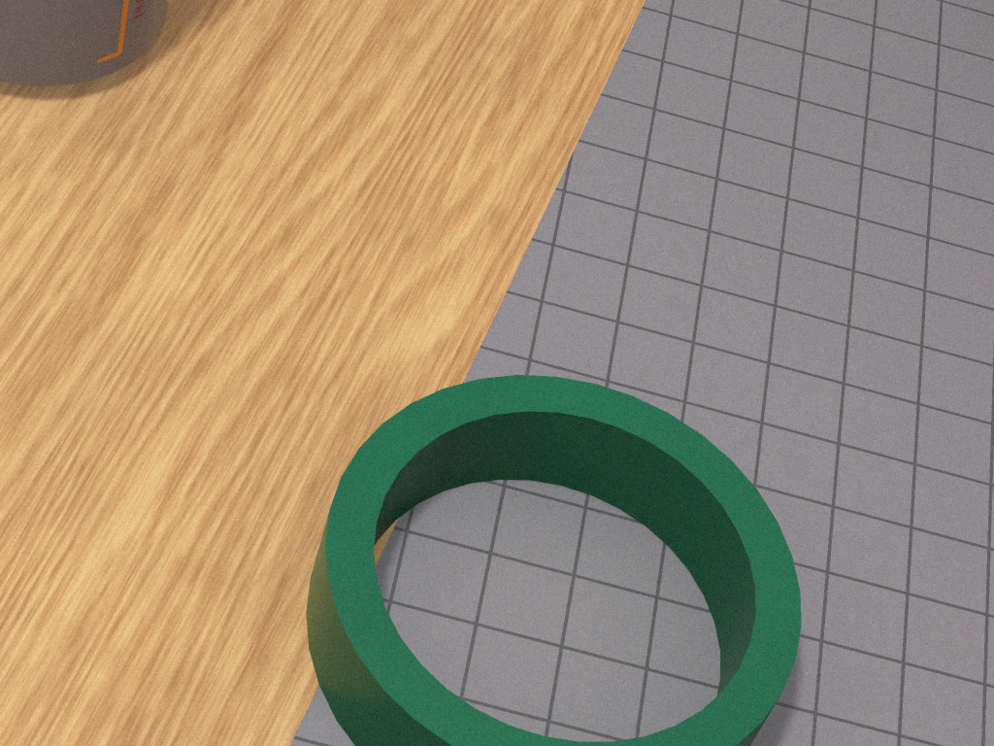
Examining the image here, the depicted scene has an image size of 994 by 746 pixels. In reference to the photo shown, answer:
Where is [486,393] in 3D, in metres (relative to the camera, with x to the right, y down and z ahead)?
(-0.002, 0.004, 0.474)

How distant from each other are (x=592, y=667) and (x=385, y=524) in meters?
0.051

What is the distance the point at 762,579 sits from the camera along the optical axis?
0.460m

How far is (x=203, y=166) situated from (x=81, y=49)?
0.123ft

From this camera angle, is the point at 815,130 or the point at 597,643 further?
the point at 815,130

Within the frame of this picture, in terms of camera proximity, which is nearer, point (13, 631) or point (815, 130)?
point (13, 631)

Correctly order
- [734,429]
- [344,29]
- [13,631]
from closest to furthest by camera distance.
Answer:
[13,631]
[734,429]
[344,29]

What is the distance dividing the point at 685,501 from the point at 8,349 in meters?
0.144

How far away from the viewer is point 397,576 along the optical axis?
471mm

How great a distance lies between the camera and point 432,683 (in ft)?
1.406

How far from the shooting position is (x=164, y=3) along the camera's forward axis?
53.6 centimetres

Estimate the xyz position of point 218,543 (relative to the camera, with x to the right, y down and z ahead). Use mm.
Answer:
(-56, 34, 466)

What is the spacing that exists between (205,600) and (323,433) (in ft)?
0.162

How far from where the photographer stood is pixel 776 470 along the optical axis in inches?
20.07

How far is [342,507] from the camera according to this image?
0.449 meters

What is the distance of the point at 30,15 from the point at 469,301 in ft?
0.375

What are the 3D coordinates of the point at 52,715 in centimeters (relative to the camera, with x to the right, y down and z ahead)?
(-8.3, 6.4, 43.5)

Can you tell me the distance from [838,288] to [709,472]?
0.092 metres

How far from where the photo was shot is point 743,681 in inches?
17.47

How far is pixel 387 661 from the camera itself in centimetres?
42.9

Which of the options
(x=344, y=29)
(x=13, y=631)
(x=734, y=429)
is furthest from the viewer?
(x=344, y=29)

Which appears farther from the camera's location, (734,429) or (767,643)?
(734,429)

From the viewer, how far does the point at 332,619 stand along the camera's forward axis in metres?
0.437
